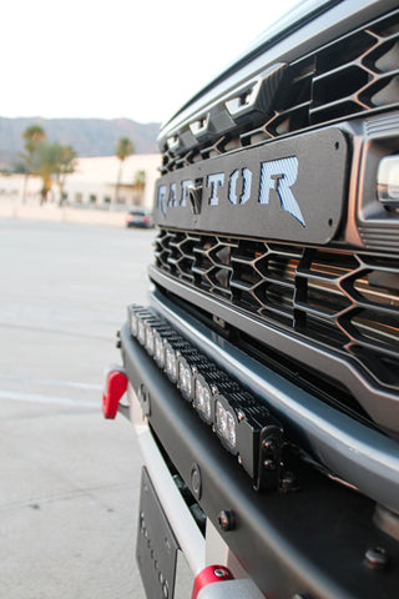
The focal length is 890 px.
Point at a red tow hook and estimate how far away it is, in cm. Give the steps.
Position in the image: (114, 389)
Endpoints: (107, 417), (119, 366)
Size in the image = √((119 - 107)² + (417 - 366)²) = 52 px
Real size ≈ 13.8 cm
Distance from the camera = focal length × real size / size in the image = 890 × 13.8 / 52 = 236.2 cm
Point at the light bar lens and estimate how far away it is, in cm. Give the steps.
Position in the image: (213, 397)
Endpoints: (131, 306), (278, 481)
Size in the image = √((278 - 131)² + (481 - 306)²) = 229 px
Real size ≈ 43.4 cm
Distance from the camera = focal length × real size / size in the image = 890 × 43.4 / 229 = 168.7 cm
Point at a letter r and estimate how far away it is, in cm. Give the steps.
Position in the image: (281, 184)
Endpoints: (272, 160), (303, 226)
Size in the image = √((303 - 272)² + (226 - 160)²) = 73 px
Real size ≈ 13.1 cm
Distance from the camera = focal length × real size / size in the image = 890 × 13.1 / 73 = 159.7 cm
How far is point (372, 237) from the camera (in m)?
1.410
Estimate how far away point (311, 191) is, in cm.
152.2
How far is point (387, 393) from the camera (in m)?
1.396
